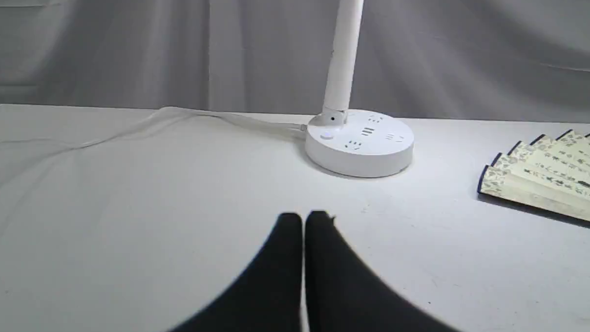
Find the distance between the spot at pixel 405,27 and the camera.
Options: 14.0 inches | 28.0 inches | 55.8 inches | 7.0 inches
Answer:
55.8 inches
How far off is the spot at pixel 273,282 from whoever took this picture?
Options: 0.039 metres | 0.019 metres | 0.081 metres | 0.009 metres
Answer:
0.081 metres
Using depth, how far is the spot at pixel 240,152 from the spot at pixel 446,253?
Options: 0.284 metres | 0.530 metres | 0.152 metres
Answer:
0.284 metres
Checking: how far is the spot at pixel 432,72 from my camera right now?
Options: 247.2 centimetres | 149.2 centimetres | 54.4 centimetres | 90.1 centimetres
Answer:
149.2 centimetres
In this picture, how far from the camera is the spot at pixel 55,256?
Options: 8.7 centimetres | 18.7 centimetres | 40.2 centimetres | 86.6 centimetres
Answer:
40.2 centimetres
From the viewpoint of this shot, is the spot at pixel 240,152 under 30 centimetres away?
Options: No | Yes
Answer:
No
